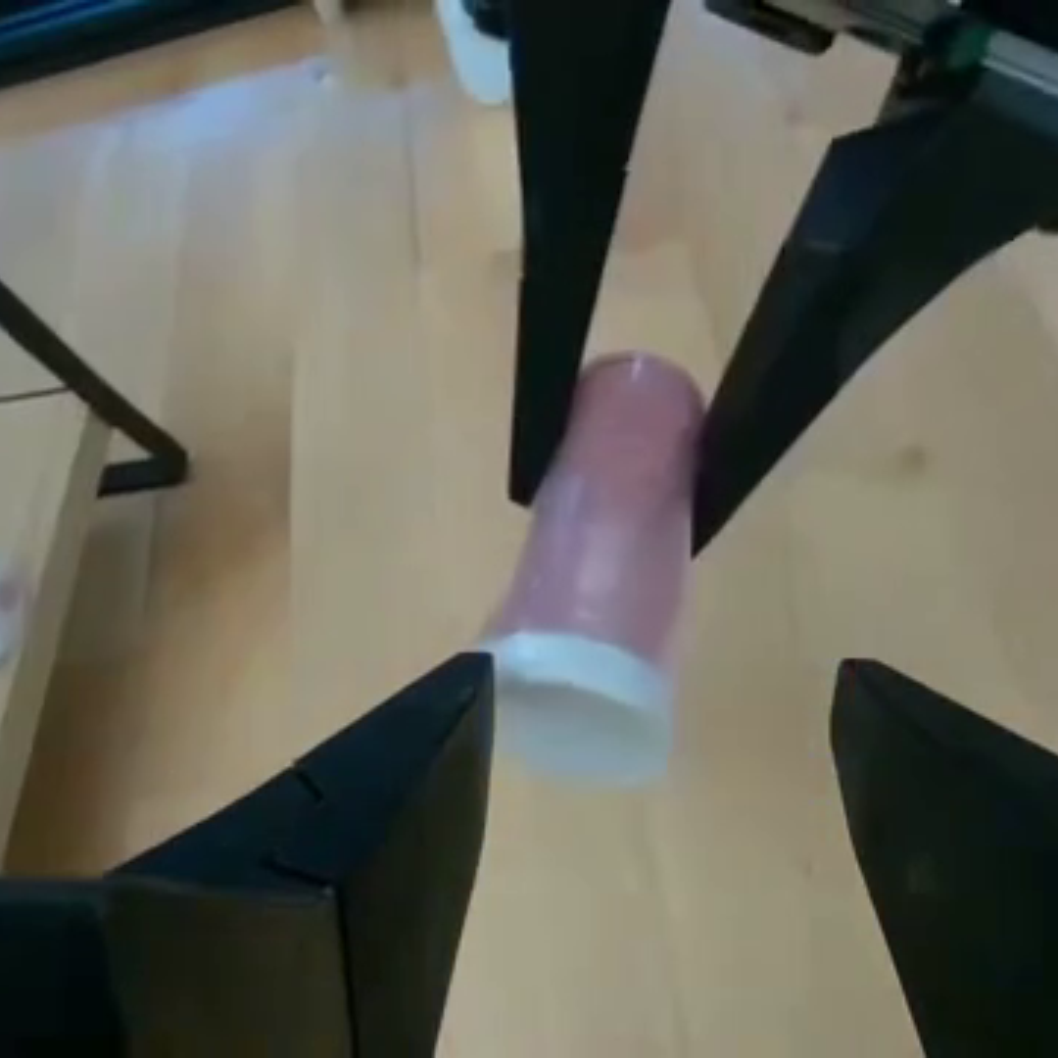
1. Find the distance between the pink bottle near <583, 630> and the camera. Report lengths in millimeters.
115 mm
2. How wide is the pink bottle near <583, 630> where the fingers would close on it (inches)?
0.9 in
